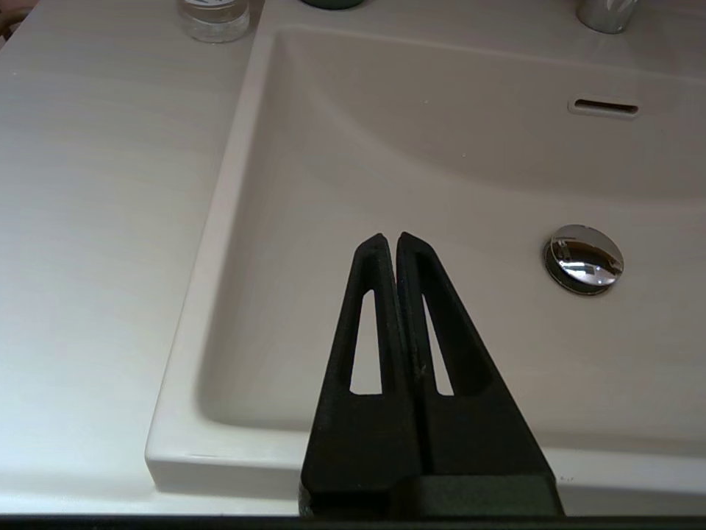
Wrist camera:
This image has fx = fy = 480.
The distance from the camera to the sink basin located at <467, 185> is 47 centimetres.
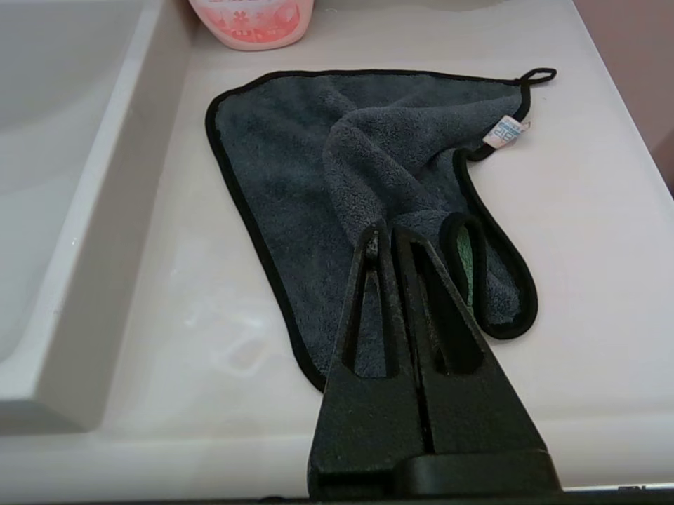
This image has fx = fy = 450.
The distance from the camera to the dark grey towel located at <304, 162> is 33 centimetres.
